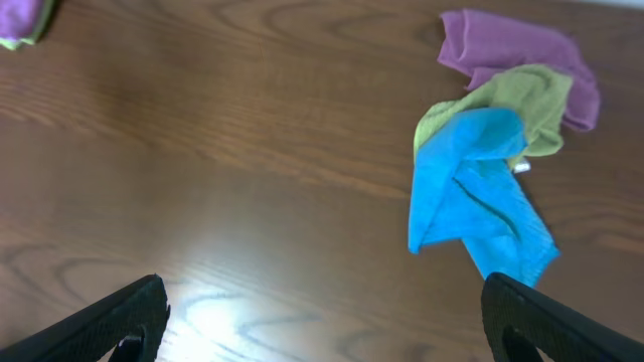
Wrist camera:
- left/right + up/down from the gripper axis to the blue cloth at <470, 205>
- right: 19.0 cm, then down: 13.0 cm
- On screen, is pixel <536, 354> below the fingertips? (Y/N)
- Y
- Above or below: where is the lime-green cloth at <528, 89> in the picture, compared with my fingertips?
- above
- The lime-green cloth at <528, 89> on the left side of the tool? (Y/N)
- N
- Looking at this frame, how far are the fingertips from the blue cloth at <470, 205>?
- 37.1 cm
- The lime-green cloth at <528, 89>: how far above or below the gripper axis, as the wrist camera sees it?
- up: 0.6 cm
